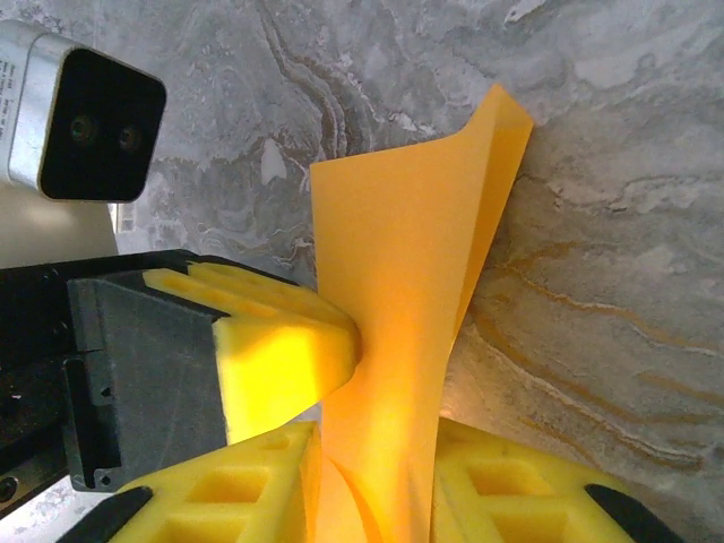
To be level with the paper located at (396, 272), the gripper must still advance 3.9 centimeters.
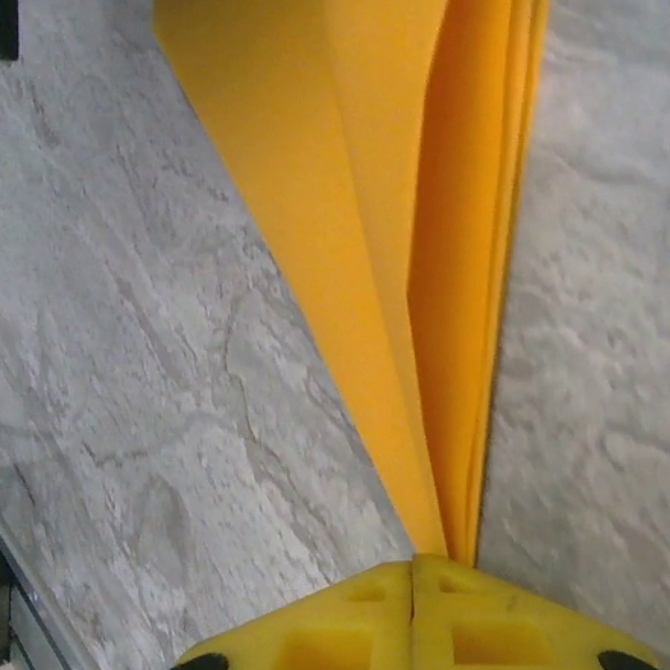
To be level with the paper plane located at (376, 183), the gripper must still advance 2.2 centimeters.
